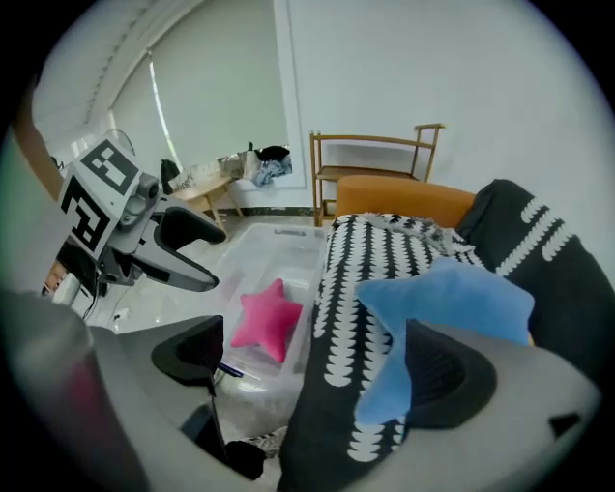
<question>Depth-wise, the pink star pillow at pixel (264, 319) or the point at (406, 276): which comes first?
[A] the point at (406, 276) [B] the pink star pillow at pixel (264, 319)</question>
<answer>[A]</answer>
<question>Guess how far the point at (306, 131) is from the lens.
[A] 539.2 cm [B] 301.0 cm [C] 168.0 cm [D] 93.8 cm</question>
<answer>[D]</answer>
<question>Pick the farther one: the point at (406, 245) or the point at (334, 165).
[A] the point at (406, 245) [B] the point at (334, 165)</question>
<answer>[B]</answer>
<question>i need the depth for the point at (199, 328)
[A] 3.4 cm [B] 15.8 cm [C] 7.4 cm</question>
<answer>[C]</answer>
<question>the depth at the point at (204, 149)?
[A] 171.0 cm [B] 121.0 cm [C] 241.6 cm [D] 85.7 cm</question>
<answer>[B]</answer>
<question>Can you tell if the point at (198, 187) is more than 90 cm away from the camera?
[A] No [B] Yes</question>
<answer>[B]</answer>
